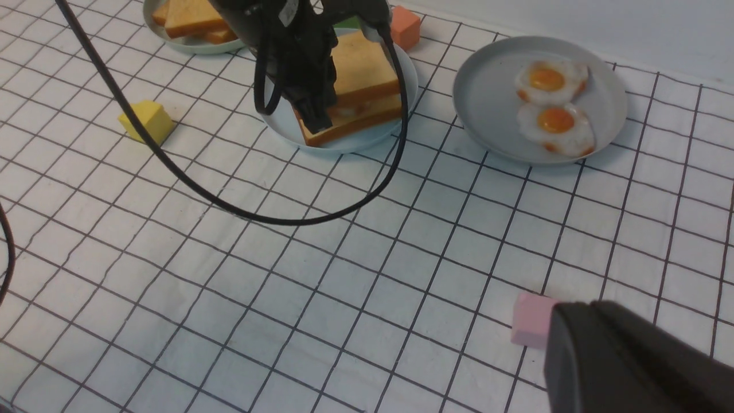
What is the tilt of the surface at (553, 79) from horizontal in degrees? 3
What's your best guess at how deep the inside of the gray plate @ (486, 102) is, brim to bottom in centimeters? 1.3
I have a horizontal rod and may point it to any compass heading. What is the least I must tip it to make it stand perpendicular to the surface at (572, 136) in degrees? 87
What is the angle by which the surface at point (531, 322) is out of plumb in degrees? 86
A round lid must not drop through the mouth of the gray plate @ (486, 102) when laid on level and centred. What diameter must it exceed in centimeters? 17.4
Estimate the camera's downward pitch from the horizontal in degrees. 58
